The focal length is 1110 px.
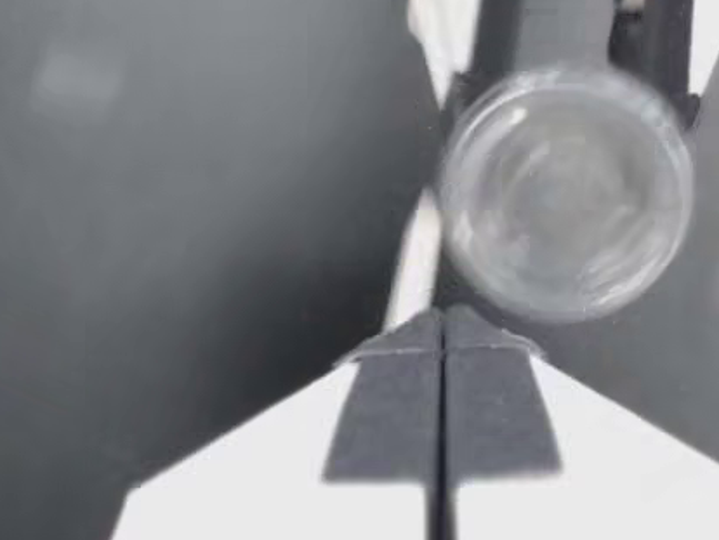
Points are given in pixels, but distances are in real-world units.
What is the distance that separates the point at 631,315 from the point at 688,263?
0.101 ft

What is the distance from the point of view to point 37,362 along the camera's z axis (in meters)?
0.28

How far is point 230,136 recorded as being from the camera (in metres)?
0.33

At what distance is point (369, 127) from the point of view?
34.1 cm

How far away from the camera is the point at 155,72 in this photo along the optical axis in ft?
1.11

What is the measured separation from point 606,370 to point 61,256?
150 mm

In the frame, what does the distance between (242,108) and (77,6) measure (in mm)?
61

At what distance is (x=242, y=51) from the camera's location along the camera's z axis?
34.9 centimetres

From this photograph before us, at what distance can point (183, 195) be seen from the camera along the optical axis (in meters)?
0.31

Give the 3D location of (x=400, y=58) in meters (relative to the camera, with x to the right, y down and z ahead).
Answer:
(0.013, -0.069, 0.361)

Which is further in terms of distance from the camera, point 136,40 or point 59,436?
point 136,40

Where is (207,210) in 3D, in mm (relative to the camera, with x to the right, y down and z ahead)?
(-42, -16, 313)

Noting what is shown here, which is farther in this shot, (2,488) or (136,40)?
(136,40)

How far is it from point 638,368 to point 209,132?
0.14m

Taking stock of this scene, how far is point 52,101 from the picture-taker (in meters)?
0.33

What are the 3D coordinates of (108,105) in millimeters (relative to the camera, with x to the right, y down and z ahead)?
(-72, -48, 327)

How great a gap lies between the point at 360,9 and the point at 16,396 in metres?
0.17

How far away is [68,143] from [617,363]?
0.17 m

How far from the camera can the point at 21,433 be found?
267mm

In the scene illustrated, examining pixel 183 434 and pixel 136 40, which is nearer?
pixel 183 434

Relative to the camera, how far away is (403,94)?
0.35 meters
